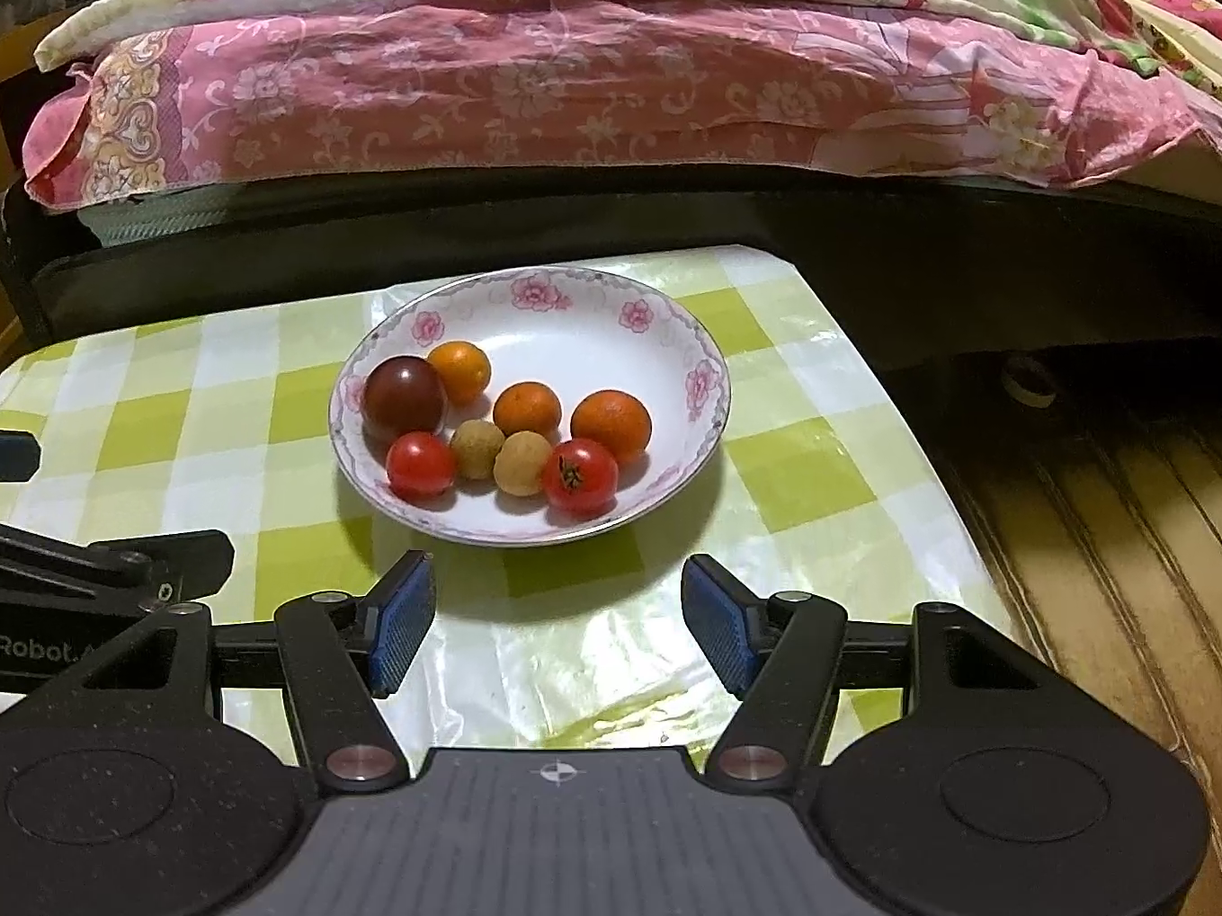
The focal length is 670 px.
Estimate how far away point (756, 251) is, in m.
0.412
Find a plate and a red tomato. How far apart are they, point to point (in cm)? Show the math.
Plate: pixel (702, 384), depth ≈ 30.2 cm
Red tomato: pixel (421, 465), depth ≈ 26.7 cm
Offset in the image plane ≈ 12.7 cm
Depth offset = 30.2 - 26.7 = 3.5 cm
Total distance = √(offset in the image plane² + depth offset²) = √(12.7² + 3.5²) = 13.2 cm
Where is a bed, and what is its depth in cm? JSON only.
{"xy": [558, 69], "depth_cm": 35.4}
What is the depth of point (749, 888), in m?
0.038
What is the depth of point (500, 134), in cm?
37.4
